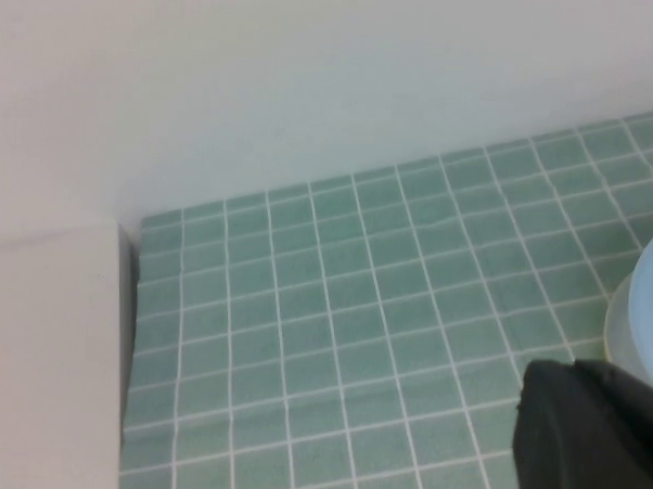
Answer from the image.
distance from the green tiled desk seen at [357, 326] to the spot at pixel [146, 114] is roughly 28.4 centimeters
In this image, the green tiled desk seen at [357, 326] is behind the spot at pixel [606, 437] by roughly 51.5 centimeters.
The spot at pixel [380, 278] is at a depth of 63.5 centimeters.
Relative to the camera, the spot at pixel [81, 104] sits at a depth of 61.5 centimeters.
